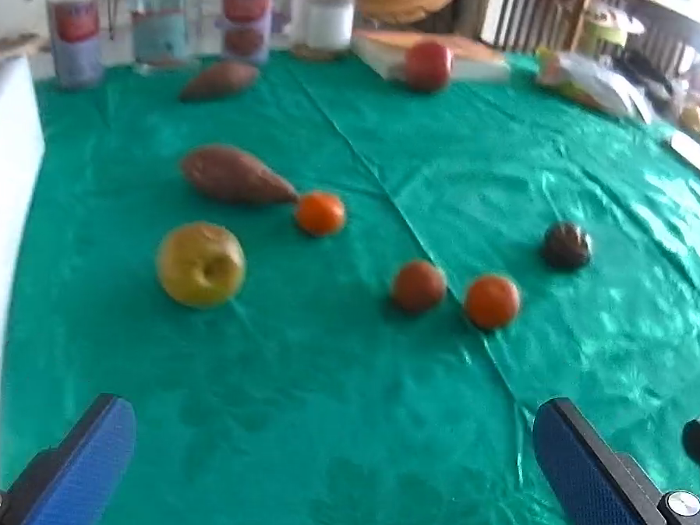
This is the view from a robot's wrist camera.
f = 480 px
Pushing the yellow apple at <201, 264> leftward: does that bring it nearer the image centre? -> no
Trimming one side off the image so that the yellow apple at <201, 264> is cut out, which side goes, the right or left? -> left
